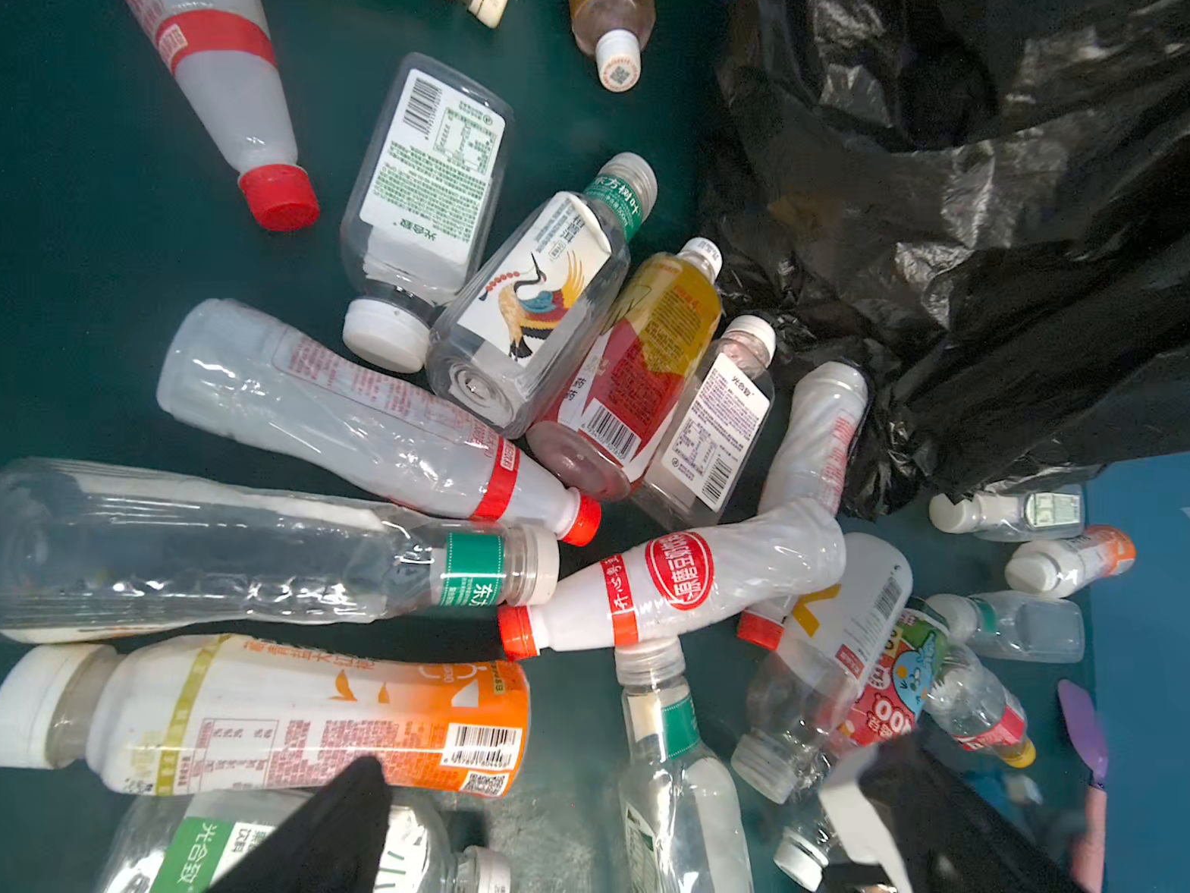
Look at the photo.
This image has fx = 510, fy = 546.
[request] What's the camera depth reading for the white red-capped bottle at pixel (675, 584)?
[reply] Approximately 282 millimetres.
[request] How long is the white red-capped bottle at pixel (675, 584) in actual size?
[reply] Approximately 203 millimetres.
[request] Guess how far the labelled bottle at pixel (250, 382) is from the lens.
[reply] Approximately 203 millimetres.
